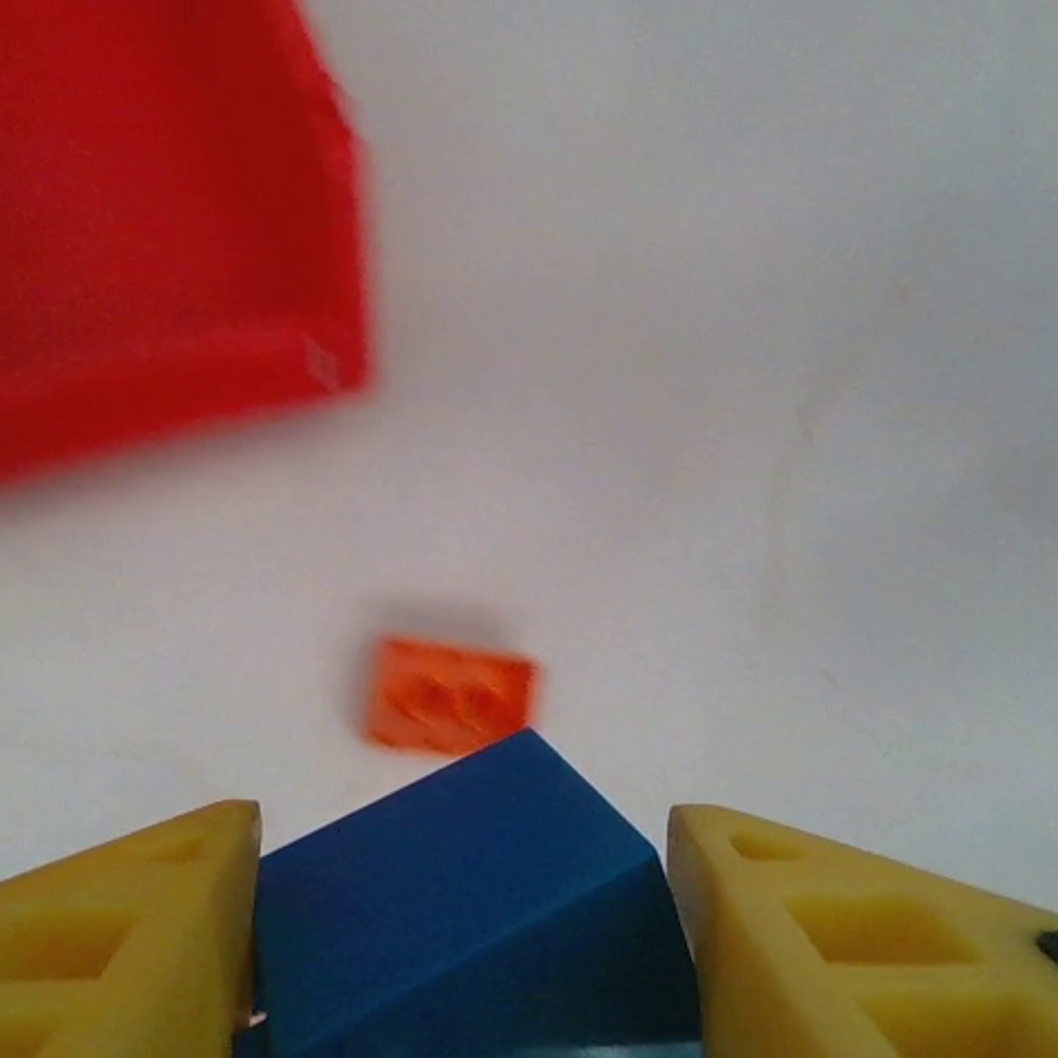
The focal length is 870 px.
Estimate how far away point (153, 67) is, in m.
0.28
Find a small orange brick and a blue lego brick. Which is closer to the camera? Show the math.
Small orange brick: at (447, 699), depth ≈ 25.0 cm
Blue lego brick: at (487, 913), depth ≈ 8.0 cm
Depths: 8.0 < 25.0
Closer: blue lego brick
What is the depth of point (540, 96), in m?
0.32
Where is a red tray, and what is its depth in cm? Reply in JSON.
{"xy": [54, 228], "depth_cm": 25.9}
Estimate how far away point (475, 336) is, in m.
0.29
